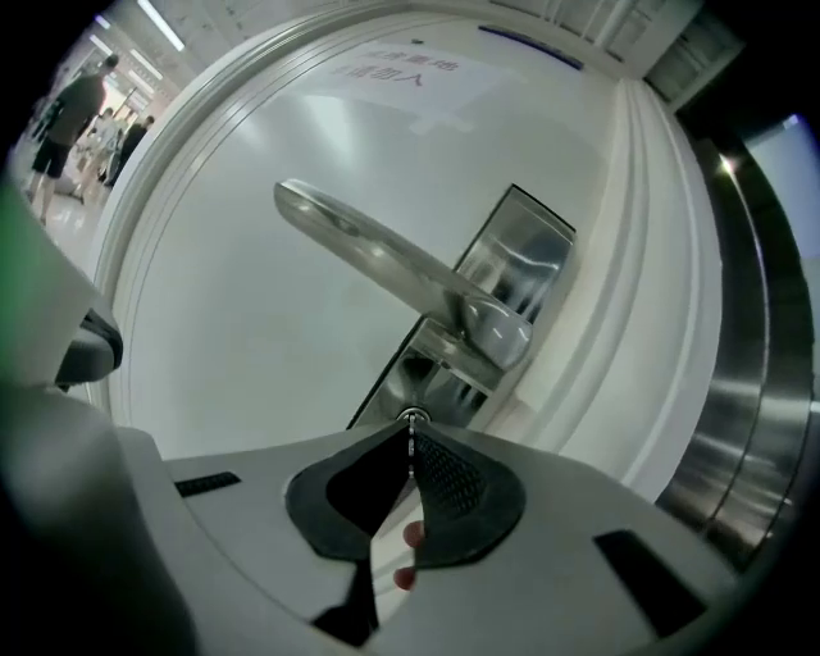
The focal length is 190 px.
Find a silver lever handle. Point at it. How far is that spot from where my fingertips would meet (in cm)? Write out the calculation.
Where the fingertips would meet: pixel (399, 416), depth ≈ 10.7 cm
Silver lever handle: pixel (477, 319), depth ≈ 6.5 cm
Forward = object depth - fingertip depth = 6.5 - 10.7 = -4.2 cm
Right of the fingertips ≈ 3.0 cm
Down from the fingertips ≈ -5.5 cm
Straight-line distance = √(forward² + right² + down²) = √((-4.2)² + 3.0² + (-5.5)²) = 7.5 cm
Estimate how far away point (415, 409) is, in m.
0.122
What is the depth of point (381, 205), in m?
0.137
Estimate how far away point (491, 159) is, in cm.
13.4
